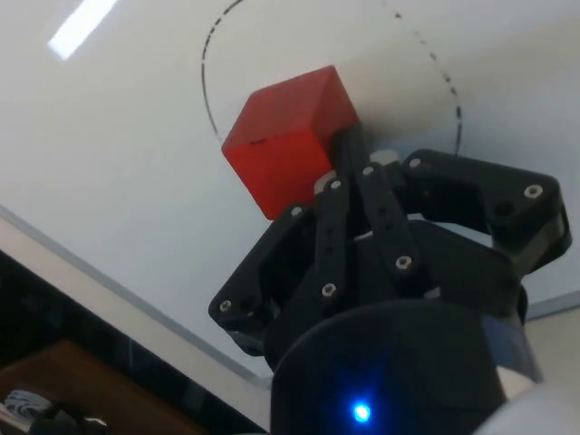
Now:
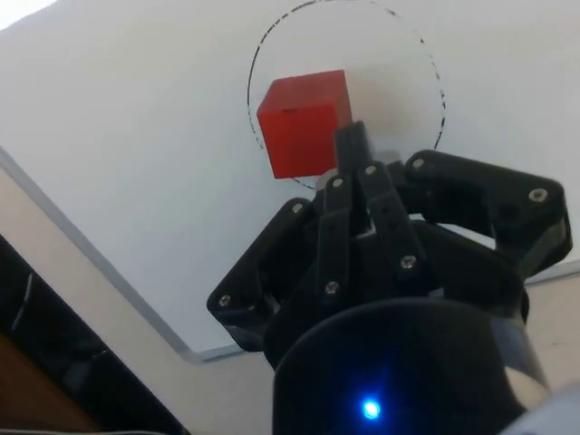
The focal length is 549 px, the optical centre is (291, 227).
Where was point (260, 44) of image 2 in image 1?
[203, 61]
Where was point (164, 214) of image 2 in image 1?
[178, 253]
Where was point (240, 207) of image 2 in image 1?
[250, 238]
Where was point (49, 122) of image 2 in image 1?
[36, 180]
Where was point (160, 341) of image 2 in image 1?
[224, 368]
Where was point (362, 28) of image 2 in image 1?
[315, 15]
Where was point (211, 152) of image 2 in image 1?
[198, 187]
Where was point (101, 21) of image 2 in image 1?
[34, 70]
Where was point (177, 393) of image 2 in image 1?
[258, 413]
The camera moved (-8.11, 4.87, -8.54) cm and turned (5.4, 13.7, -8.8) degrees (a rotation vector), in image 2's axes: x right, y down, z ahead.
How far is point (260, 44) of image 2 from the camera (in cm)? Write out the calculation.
Match in image 1: (203, 61)
Lens distortion: small
Without the rotation = (203, 61) rotated by (-5.4, -13.7, 8.8) degrees = (89, 85)
Disparity in x = 89 - 260 = -171 px
Pixels from centre = 89 - 291 = -202 px
Depth = (focal length × move right - pixels from centre × move ahead) / disparity = (549 × (-8.11) - (-202) × (-8.54)) / (-171) = (-4452.39 - 1725.08) / (-171) = -6177.47 / (-171) = 36.1 cm
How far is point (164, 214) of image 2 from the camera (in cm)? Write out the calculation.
Match in image 1: (178, 253)
Lens distortion: small
Without the rotation = (178, 253) rotated by (-5.4, -13.7, 8.8) degrees = (23, 280)
Disparity in x = 23 - 164 = -141 px
Pixels from centre = 23 - 291 = -268 px
Depth = (focal length × move right - pixels from centre × move ahead) / disparity = (549 × (-8.11) - (-268) × (-8.54)) / (-141) = (-4452.39 - 2288.72) / (-141) = -6741.11 / (-141) = 47.8 cm
